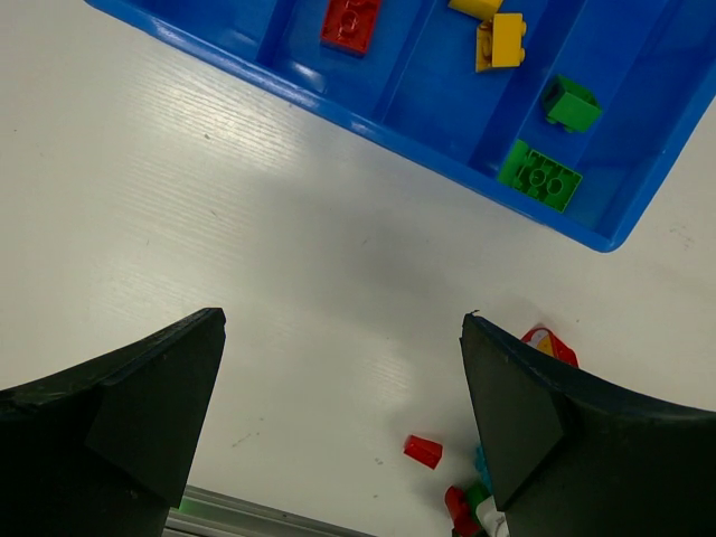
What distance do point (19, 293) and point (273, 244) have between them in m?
0.199

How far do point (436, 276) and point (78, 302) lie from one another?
28.6cm

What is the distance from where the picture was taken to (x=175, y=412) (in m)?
0.112

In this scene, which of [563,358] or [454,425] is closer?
[563,358]

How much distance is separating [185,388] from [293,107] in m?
0.249

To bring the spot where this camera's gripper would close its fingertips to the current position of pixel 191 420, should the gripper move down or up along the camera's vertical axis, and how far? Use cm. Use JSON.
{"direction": "down", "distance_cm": 2.5}

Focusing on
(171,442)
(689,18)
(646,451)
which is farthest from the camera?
(689,18)

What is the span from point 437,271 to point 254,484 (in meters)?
0.260

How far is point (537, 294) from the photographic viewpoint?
0.378m

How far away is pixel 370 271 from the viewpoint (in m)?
0.357

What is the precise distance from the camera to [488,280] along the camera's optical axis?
0.369 metres

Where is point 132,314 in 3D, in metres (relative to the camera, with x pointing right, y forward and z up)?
(-0.180, 0.348, -0.034)

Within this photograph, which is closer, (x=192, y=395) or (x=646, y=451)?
(x=646, y=451)

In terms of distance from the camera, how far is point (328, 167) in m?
0.331

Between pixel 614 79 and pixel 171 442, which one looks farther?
pixel 614 79

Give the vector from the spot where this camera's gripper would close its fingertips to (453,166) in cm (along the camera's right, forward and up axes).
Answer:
(6.2, 10.5, 7.8)

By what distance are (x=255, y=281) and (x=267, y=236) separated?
0.038m

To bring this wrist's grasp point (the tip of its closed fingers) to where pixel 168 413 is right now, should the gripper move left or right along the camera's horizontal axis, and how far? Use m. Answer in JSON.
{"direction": "left", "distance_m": 0.041}

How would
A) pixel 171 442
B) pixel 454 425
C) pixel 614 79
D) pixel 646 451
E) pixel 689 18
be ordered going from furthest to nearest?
1. pixel 454 425
2. pixel 614 79
3. pixel 689 18
4. pixel 171 442
5. pixel 646 451

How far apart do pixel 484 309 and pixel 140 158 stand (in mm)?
296

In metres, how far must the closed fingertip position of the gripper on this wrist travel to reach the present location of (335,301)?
0.213

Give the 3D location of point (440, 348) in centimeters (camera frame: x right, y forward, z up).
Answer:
(7.2, 38.3, -6.6)

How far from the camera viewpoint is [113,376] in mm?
86

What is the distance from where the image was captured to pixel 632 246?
0.374 m

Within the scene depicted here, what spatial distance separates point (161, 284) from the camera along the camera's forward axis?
1.128ft

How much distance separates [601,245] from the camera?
0.916ft

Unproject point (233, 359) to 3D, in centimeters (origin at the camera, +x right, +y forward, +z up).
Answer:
(-10.4, 36.8, -7.3)
